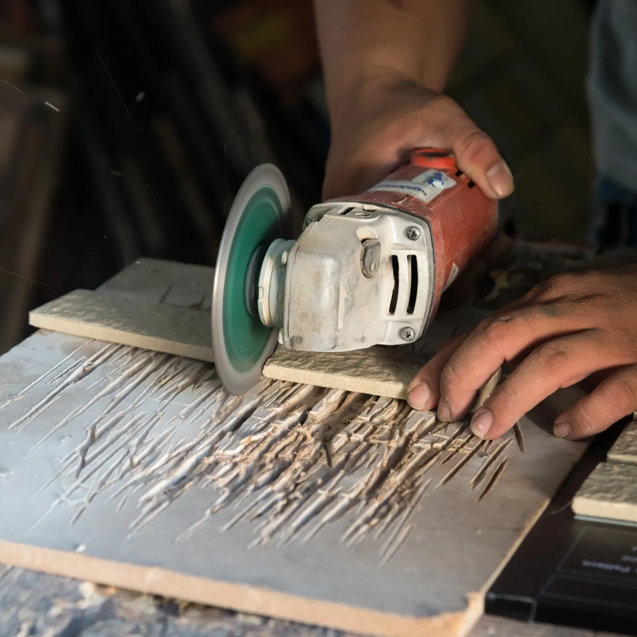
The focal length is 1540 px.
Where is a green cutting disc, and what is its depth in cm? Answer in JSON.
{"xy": [232, 277], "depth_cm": 69.5}
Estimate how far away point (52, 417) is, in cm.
69.6
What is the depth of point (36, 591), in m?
0.60
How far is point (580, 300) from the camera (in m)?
0.70
